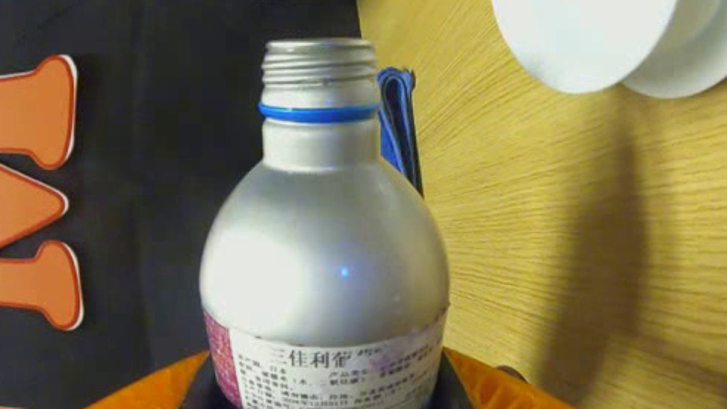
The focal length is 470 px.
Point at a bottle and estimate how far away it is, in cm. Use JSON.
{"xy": [323, 253], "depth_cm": 9.2}
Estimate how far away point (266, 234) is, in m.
0.10
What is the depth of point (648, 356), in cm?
12.9
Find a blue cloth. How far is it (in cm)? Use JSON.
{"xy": [395, 80], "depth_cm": 44.5}
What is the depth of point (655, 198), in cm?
13.9
